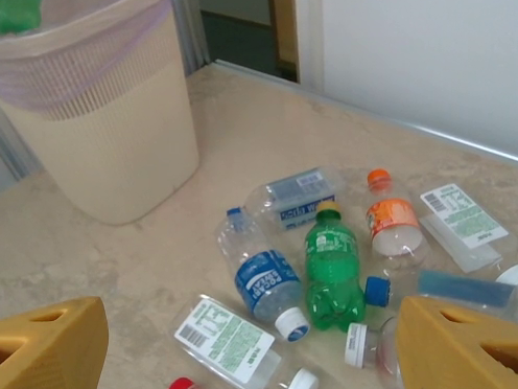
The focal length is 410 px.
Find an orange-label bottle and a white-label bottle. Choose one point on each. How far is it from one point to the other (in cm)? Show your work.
Orange-label bottle: pixel (394, 218), depth ≈ 47.6 cm
White-label bottle: pixel (220, 333), depth ≈ 41.8 cm
Difference across the image ≈ 22.6 cm
Depth difference = 47.6 - 41.8 = 5.8 cm
Total distance = √(difference across the image² + depth difference²) = √(22.6² + 5.8²) = 23.3 cm
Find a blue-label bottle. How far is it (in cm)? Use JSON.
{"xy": [266, 285], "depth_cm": 43.0}
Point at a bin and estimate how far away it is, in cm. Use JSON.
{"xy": [106, 139], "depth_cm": 50.5}
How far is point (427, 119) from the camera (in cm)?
76.2
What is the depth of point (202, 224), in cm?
58.9
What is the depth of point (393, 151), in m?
0.650
